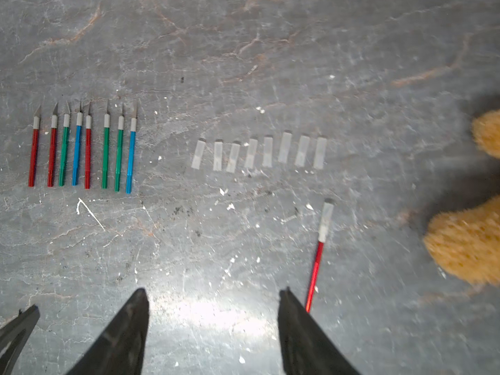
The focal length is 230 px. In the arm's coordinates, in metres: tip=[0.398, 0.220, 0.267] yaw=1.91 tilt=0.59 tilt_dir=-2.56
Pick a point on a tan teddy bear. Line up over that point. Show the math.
Tan teddy bear: pixel (490, 242)
Where the gripper would land: (244, 222)
Offset right in the picture ≈ 0.250 m
Offset up in the picture ≈ -0.003 m
Picture right, in the arm's axes = (cos(yaw), sin(yaw)) = (cos(1.91), sin(1.91)) = (-0.333, 0.943)
Picture up, in the arm's axes = (-sin(yaw), cos(yaw)) = (-0.943, -0.333)
Move = offset right · picture right + offset up · picture up = 0.250 · (-0.333, 0.943) + (-0.003) · (-0.943, -0.333) = (-0.080, 0.237) m
Target = tip + move = (0.398, 0.220) + (-0.080, 0.237) = (0.318, 0.457) m
Length of the move = √((-0.080)² + 0.237²) = 0.250 m
Lined up already (within 0.02 m)? 0.250 ≥ 0.02, so no
